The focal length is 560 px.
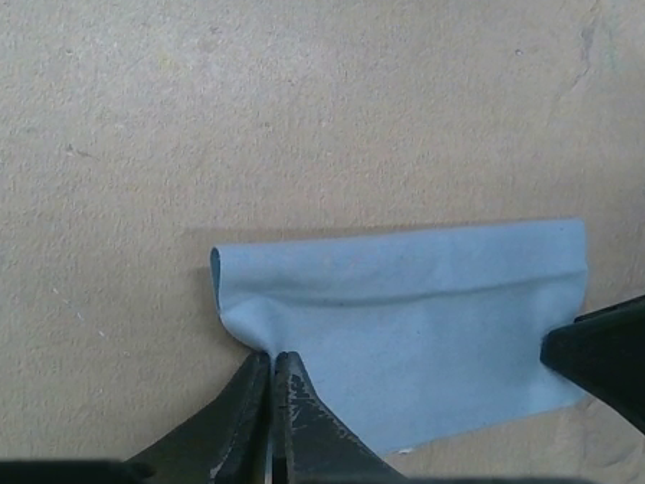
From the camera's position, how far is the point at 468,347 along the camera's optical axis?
0.596 ft

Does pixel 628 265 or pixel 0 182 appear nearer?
pixel 0 182

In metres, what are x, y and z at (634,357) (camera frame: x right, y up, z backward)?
(0.093, -0.035, -0.167)

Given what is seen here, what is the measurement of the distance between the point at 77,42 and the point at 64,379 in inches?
3.23

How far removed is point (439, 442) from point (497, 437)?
24 mm

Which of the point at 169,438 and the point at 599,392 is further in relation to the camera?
the point at 599,392

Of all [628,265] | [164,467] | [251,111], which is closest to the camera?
[164,467]

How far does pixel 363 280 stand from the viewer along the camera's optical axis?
0.161m

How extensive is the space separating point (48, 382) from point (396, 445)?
0.329 feet

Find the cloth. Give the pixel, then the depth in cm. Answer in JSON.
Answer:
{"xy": [412, 310], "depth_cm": 17.3}

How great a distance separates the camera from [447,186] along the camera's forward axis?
0.183 metres

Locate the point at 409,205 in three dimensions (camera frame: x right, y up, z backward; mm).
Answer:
(27, 11, -177)

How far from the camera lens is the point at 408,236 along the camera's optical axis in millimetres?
171

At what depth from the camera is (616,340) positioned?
170 millimetres

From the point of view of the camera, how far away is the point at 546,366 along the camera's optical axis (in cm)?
19.5

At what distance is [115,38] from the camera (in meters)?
0.141

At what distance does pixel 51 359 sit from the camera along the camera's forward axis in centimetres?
12.9

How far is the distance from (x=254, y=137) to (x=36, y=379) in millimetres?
83
